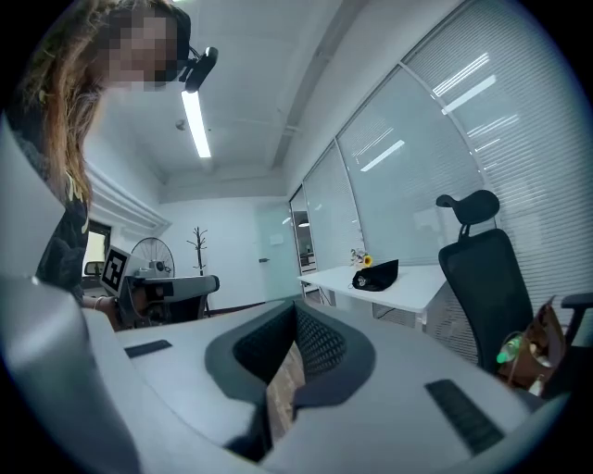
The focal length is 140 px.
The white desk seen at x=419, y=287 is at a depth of 48.5 centimetres.
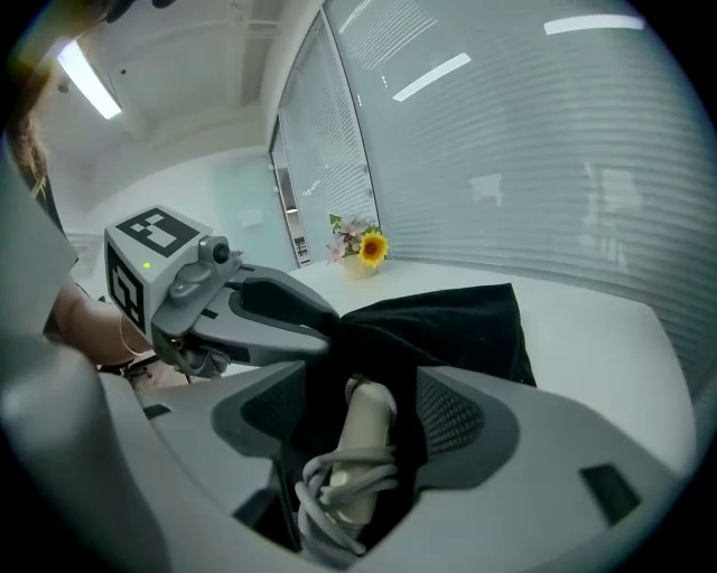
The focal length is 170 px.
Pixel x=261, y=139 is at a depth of 178.0 centimetres.
